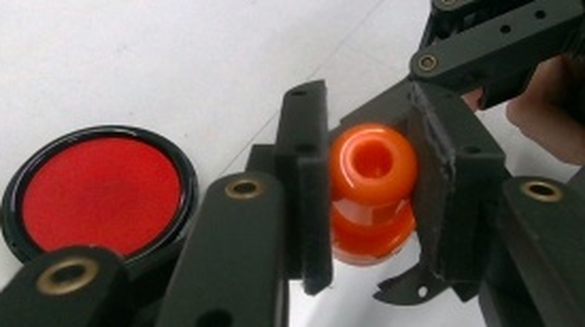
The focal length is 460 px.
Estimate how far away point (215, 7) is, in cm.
26.8
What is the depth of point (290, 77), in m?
0.247
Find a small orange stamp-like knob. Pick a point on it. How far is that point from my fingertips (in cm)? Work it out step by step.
Where the fingertips would meet: at (356, 145), depth ≈ 10.8 cm
Small orange stamp-like knob: at (371, 153), depth ≈ 10.5 cm
Forward = object depth − fingertip depth = 10.5 − 10.8 = -0.3 cm
Right of the fingertips ≈ 0.3 cm
Down from the fingertips ≈ 0.2 cm
Distance = √(forward² + right² + down²) = √((-0.3)² + 0.3² + 0.2²) = 0.5 cm
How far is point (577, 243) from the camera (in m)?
0.064
